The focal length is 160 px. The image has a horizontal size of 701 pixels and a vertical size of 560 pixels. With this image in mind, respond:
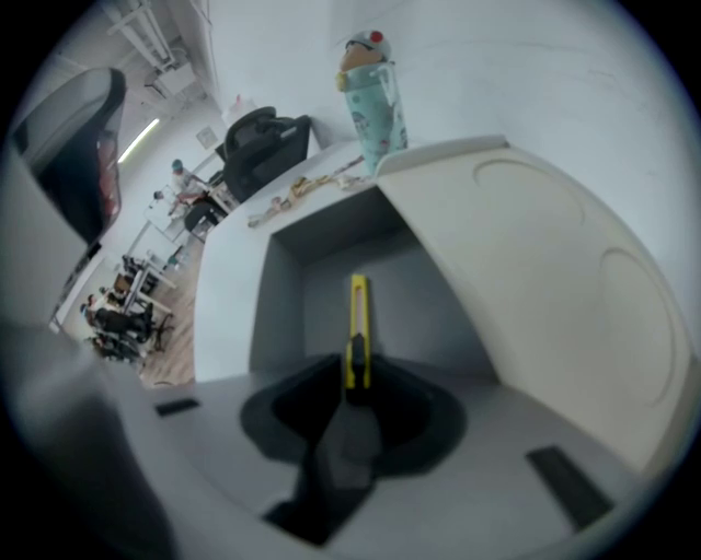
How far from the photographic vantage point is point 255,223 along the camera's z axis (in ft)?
1.008

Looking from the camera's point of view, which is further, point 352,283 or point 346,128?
point 346,128

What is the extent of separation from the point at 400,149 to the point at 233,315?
1.082 ft

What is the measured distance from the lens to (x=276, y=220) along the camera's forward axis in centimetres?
29.1

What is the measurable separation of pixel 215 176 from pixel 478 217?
3.153m

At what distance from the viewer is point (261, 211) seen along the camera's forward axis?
0.353 meters

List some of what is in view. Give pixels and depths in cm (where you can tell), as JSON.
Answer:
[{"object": "open box", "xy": [284, 295], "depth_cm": 12.9}, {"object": "doll-shaped bottle", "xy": [372, 98]}]

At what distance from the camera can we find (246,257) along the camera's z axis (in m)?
0.252

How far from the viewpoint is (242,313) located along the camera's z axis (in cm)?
18.2

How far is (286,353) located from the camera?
10.5cm

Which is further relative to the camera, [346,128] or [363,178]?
[346,128]

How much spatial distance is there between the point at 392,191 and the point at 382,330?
3.76 inches

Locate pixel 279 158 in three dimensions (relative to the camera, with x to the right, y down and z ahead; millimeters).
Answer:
(-293, -459, 541)

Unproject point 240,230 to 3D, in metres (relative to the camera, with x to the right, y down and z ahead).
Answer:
(-0.266, -0.102, 0.336)

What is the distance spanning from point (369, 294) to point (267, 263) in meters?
0.087

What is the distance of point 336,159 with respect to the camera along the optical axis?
40.6cm

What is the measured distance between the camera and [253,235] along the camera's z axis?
29.1 cm
